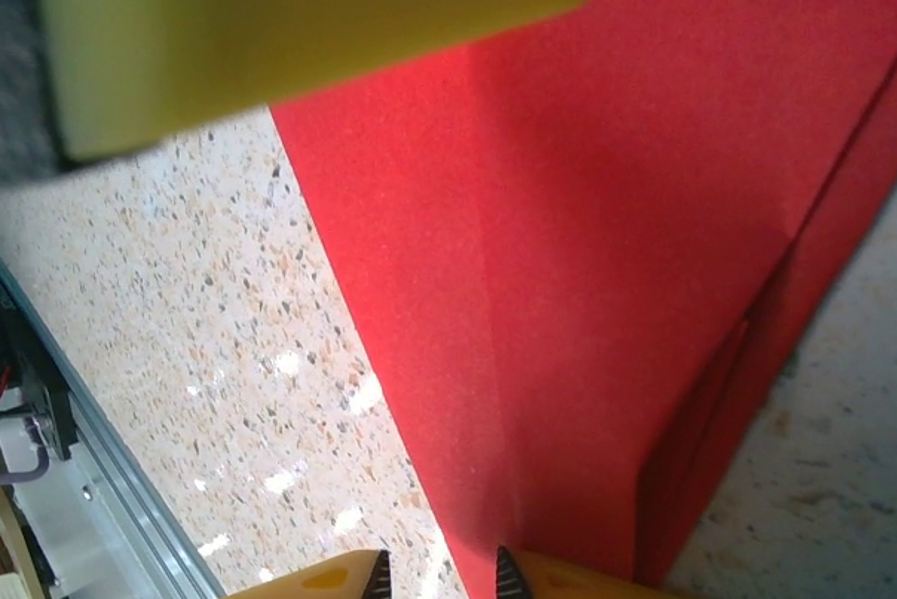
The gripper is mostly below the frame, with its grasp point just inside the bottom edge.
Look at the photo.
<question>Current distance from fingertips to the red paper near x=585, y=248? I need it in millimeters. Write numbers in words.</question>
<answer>Fifty-six millimetres</answer>
